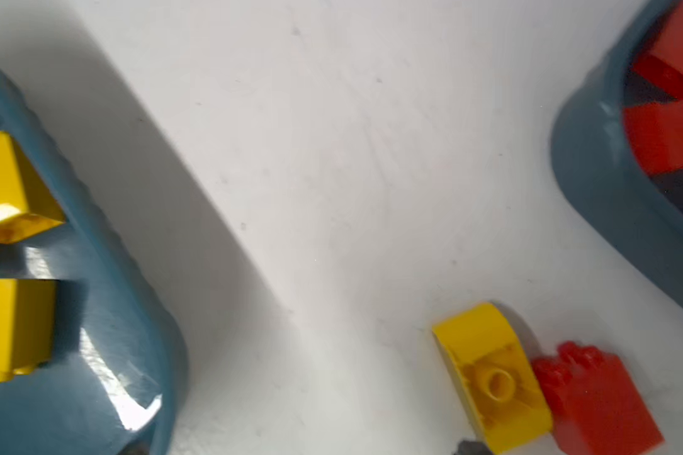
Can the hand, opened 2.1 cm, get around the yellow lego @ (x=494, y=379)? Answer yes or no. no
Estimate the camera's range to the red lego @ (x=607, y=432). about 18.2 cm
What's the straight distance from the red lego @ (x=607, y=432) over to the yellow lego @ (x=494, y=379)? about 4.8 cm
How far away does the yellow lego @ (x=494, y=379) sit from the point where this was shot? about 19.5 cm
